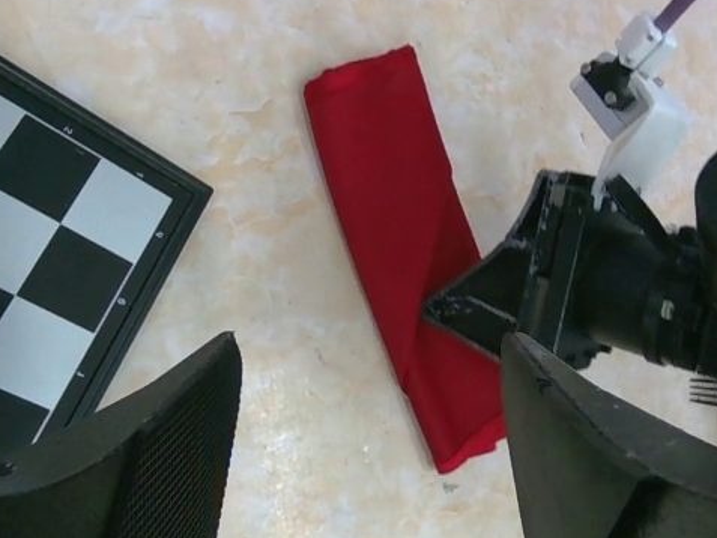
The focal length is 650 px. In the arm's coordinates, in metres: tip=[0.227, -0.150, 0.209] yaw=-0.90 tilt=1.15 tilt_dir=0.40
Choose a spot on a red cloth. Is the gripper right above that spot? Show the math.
Red cloth: at (381, 149)
Going straight down, the gripper lands at: (161, 378)
Gap right in the picture ≈ 0.117 m
Gap up in the picture ≈ 0.137 m
Picture right, in the arm's axes = (cos(yaw), sin(yaw)) = (cos(-0.90), sin(-0.90)) = (0.622, -0.783)
Picture up, in the arm's axes = (-sin(yaw), cos(yaw)) = (0.783, 0.622)
Move = gap right × picture right + gap up × picture up = 0.117 × (0.622, -0.783) + 0.137 × (0.783, 0.622) = (0.180, -0.006) m
New position = tip + move = (0.227, -0.150) + (0.180, -0.006) = (0.407, -0.156) m
Distance to move = √(0.180² + (-0.006)²) = 0.180 m
Lined up (within 0.02 m)? 0.180 ≥ 0.02, so no
